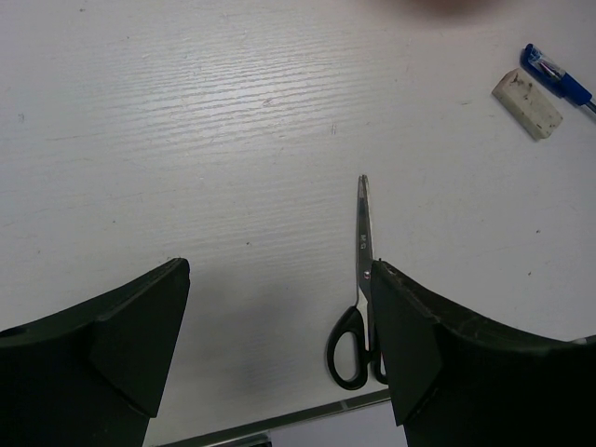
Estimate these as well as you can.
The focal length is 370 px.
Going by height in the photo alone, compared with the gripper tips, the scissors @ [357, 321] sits lower.
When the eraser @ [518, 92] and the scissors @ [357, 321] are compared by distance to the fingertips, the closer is the scissors.
